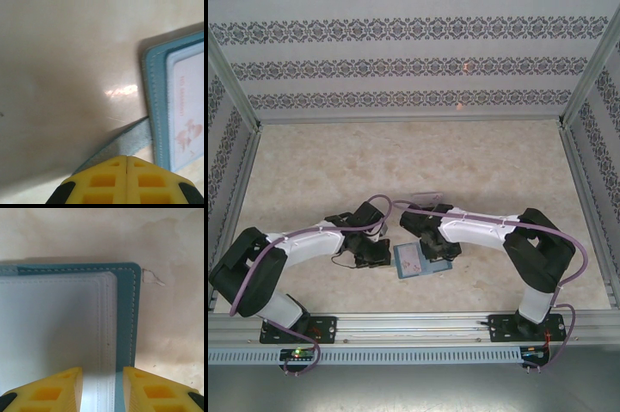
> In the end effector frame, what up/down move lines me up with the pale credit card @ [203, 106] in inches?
0.8 inches up relative to the gripper axis.
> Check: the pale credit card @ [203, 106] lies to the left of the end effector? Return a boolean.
False
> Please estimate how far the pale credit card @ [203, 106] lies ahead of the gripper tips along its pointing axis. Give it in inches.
The pale credit card @ [203, 106] is 1.2 inches ahead.
